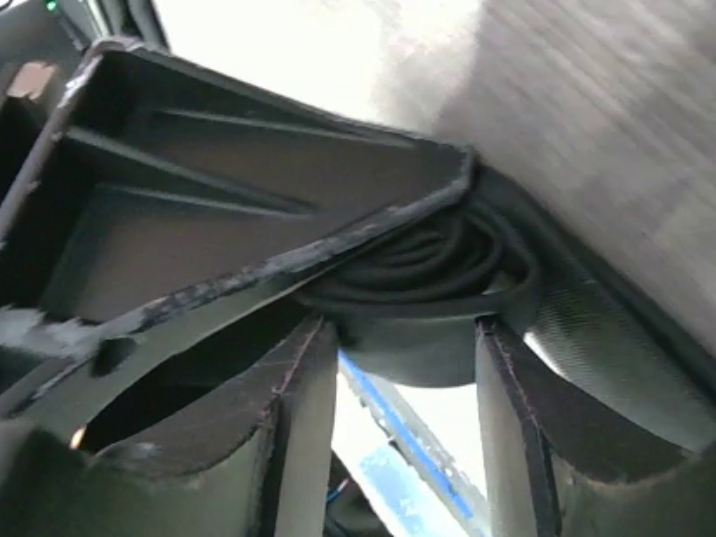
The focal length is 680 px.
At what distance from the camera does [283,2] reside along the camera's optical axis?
0.190 m

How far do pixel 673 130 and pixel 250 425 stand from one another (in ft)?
0.237

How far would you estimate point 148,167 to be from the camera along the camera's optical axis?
13.6cm

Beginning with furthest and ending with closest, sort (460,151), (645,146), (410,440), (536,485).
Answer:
(410,440) → (460,151) → (645,146) → (536,485)

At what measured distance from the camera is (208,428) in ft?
0.281

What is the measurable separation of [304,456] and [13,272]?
0.063 m

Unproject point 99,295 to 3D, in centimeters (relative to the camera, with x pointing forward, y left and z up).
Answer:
(13.0, 4.7, -0.5)

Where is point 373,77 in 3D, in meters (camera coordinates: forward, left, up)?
(0.170, -0.004, 0.048)

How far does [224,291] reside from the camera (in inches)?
5.06

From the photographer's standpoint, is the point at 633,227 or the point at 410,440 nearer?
the point at 633,227

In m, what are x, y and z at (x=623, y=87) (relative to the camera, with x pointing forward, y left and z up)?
(0.099, -0.040, 0.028)

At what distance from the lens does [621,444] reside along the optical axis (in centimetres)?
7.6

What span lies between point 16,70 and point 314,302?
0.079 metres

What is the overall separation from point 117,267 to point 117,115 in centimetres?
3.5

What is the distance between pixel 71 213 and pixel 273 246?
1.55 inches

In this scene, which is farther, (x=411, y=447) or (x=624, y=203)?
(x=411, y=447)

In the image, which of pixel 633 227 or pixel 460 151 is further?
pixel 460 151

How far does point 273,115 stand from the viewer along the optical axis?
5.80 inches

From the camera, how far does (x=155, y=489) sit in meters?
0.048

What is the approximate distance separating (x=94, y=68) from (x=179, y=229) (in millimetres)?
37

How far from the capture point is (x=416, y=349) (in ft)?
0.482

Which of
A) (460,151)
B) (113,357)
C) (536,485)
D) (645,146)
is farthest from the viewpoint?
(460,151)

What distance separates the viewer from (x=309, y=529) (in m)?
0.103
